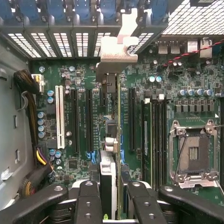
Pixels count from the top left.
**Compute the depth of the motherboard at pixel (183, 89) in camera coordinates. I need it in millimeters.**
283 millimeters or so.

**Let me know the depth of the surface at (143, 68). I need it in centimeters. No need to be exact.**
Maybe 27 centimeters.

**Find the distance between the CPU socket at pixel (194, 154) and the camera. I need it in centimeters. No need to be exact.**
Roughly 29 centimeters from the viewpoint.

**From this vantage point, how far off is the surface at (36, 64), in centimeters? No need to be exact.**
25 centimeters or so.

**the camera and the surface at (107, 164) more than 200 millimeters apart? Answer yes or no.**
no

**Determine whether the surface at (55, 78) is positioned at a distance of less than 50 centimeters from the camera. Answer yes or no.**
yes

